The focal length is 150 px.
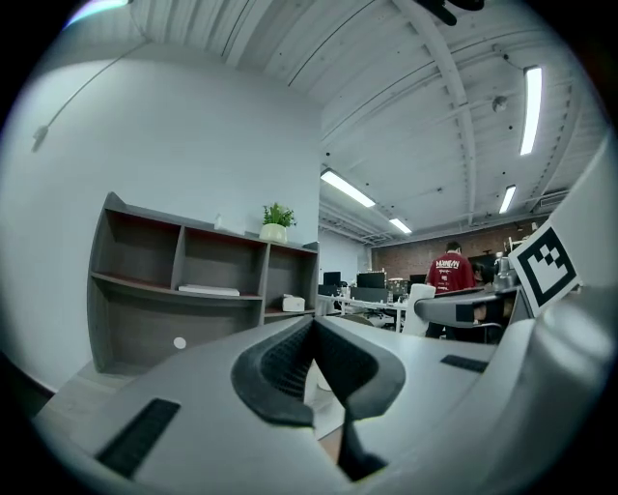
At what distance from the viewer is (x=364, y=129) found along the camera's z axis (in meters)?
1.383

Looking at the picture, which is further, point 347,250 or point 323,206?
point 347,250

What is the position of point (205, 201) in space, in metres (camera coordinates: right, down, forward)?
(-0.421, -0.182, 0.511)

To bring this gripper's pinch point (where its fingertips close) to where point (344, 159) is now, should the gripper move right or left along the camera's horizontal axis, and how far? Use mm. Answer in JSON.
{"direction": "right", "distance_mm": 513}

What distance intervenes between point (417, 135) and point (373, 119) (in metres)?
0.630

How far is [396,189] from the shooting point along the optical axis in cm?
238.5

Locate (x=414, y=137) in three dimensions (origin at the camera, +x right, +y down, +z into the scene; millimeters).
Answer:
(1330, -1355, 1326)

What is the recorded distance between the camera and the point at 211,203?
52.7cm

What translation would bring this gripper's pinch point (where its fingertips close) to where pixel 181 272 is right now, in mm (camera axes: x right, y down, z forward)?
(-437, 35, 287)

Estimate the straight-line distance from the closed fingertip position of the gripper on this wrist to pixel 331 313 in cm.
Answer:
414.5

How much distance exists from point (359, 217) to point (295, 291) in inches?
132.83

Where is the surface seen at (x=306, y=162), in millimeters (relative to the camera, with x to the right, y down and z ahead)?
(-11, -555, 895)

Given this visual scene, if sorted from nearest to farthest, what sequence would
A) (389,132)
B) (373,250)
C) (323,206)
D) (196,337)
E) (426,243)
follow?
(196,337), (389,132), (323,206), (426,243), (373,250)

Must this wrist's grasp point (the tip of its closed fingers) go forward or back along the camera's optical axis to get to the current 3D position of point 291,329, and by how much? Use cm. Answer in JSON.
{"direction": "back", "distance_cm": 2.3}

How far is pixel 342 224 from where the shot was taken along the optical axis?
13.491 ft

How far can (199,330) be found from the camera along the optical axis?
0.431 meters

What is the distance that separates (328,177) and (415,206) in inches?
96.28

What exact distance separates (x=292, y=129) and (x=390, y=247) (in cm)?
483.6

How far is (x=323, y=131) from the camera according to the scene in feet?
4.867

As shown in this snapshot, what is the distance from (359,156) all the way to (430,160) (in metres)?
1.086

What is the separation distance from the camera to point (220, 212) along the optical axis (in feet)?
1.792

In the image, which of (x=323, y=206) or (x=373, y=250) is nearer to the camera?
(x=323, y=206)

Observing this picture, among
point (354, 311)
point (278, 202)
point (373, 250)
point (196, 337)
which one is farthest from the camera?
point (373, 250)

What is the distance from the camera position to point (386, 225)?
3.965m

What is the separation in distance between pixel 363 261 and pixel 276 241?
4763 millimetres

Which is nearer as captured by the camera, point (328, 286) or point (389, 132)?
point (389, 132)

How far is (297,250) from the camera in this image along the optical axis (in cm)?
62.9
